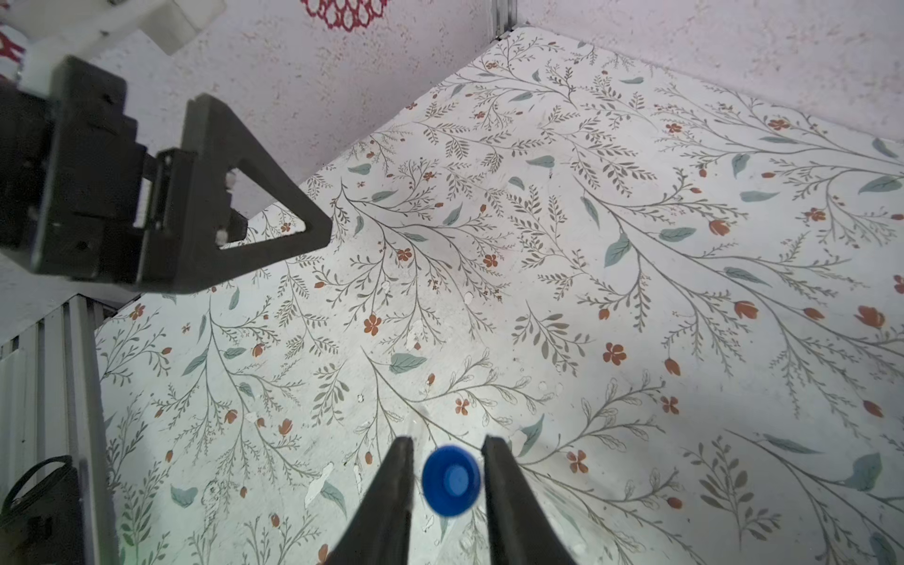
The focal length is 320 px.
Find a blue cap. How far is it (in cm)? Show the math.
Pixel: (450, 479)
Edge pixels: (423, 485), (479, 476)
Size in pixels = sqrt((479 - 423)**2 + (485 - 476)**2) = 57 px
True size ~ 1.4 cm
Depth = focal length * true size / size in pixels = 320 * 1.4 / 57 = 7.9 cm
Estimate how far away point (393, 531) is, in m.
0.065
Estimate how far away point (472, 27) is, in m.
0.546
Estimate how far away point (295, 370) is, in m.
0.288
